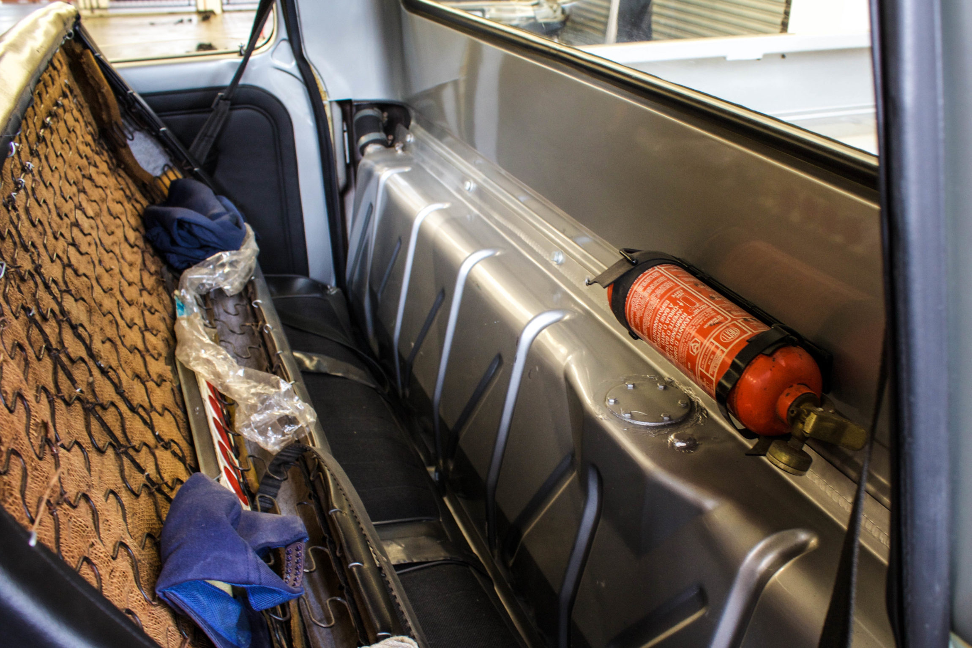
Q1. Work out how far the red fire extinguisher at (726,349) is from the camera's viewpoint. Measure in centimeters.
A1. The camera is 80.7 cm from the red fire extinguisher at (726,349).

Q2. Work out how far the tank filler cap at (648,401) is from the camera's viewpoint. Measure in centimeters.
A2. The camera is 92.9 cm from the tank filler cap at (648,401).

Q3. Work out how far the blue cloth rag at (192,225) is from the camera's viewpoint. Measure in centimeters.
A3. The camera is 137.0 cm from the blue cloth rag at (192,225).

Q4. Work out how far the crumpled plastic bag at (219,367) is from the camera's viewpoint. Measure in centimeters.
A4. The camera is 113.6 cm from the crumpled plastic bag at (219,367).

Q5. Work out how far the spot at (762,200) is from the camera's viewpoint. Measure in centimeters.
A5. The camera is 84.0 cm from the spot at (762,200).

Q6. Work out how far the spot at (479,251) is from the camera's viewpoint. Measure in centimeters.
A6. The camera is 126.5 cm from the spot at (479,251).

